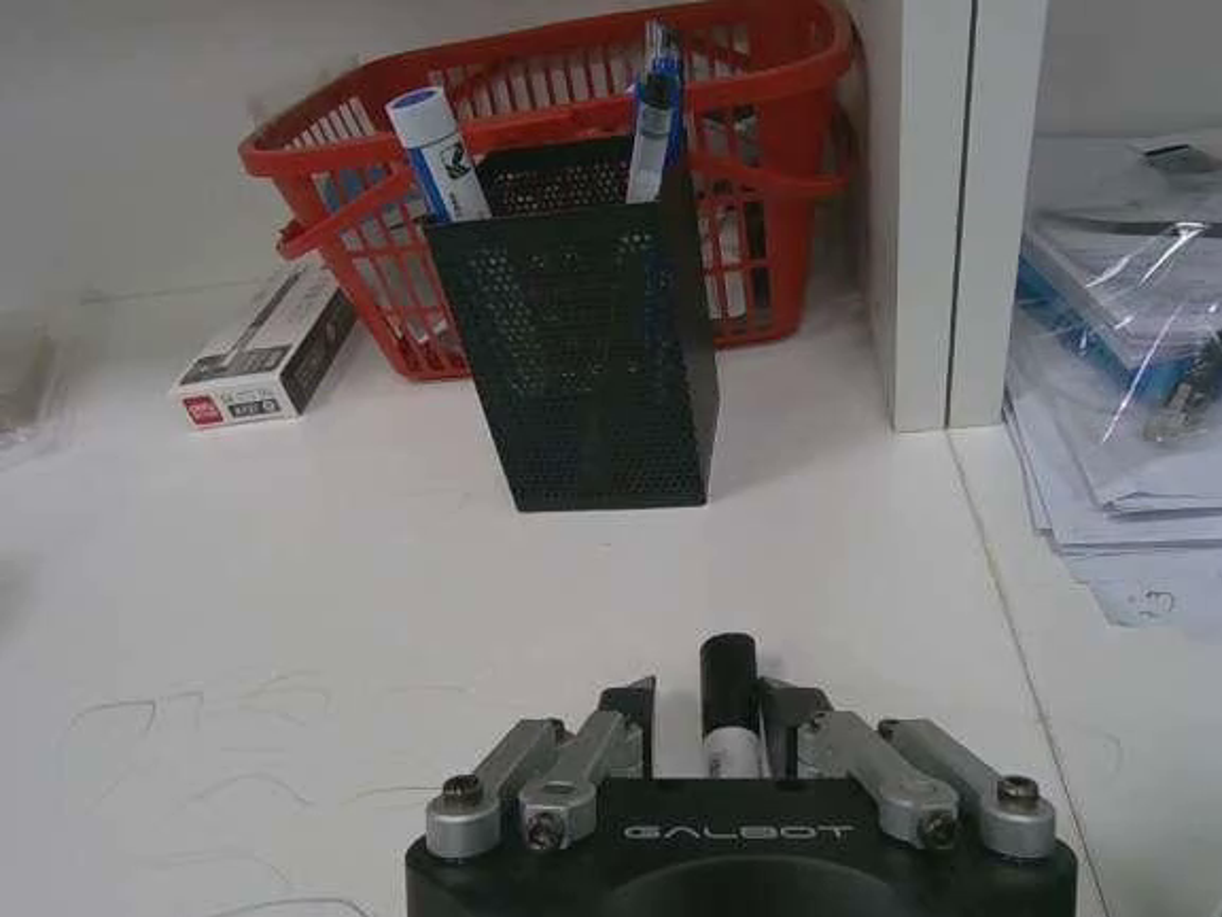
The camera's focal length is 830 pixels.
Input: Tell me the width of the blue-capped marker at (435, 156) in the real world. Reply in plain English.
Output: The width of the blue-capped marker at (435, 156) is 1.5 cm.
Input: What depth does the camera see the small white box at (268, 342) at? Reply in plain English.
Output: The small white box at (268, 342) is at a depth of 41.2 cm.
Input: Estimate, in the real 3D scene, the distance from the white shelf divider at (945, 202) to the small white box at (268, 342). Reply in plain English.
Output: From the white shelf divider at (945, 202) to the small white box at (268, 342) it is 32.5 cm.
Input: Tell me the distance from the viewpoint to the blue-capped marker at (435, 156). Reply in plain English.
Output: The range from the camera to the blue-capped marker at (435, 156) is 23.2 cm.
